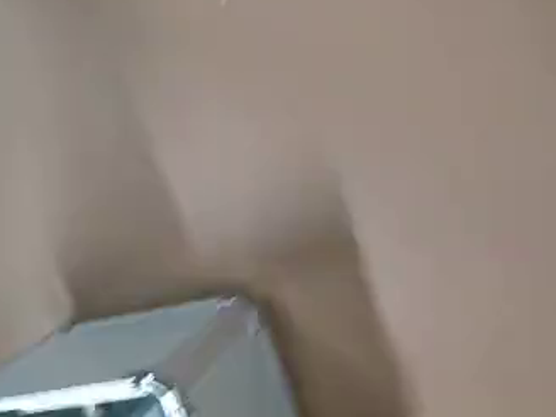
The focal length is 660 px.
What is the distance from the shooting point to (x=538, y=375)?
371 millimetres

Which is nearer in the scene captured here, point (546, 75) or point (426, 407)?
point (546, 75)

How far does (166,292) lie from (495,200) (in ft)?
0.72

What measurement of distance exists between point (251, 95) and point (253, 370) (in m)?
0.16

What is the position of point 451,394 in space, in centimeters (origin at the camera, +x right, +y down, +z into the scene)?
(10.8, 11.6, 39.3)

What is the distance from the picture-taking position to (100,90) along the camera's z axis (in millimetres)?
420

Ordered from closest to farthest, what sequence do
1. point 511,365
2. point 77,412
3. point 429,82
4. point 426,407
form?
1. point 429,82
2. point 511,365
3. point 426,407
4. point 77,412

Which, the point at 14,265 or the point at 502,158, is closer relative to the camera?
the point at 502,158

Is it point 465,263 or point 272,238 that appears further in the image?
point 272,238

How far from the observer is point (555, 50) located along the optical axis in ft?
1.06

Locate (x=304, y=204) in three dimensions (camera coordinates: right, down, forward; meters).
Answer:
(0.017, -0.002, 0.394)

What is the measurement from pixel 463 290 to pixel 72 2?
11.23 inches

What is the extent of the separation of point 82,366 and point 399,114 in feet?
0.72

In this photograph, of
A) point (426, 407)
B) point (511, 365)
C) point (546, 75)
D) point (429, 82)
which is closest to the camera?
point (546, 75)

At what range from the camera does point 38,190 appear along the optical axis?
0.46 meters

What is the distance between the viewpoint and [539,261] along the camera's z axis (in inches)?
13.93

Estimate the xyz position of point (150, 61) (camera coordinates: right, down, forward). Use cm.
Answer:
(-7.3, -8.6, 40.4)

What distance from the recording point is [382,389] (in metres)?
0.41

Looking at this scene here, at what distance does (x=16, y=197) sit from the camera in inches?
18.23

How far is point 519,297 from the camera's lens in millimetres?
363

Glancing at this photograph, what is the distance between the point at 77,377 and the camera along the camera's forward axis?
35.3cm

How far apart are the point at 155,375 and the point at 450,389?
0.594 feet

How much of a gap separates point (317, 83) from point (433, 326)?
0.519 ft
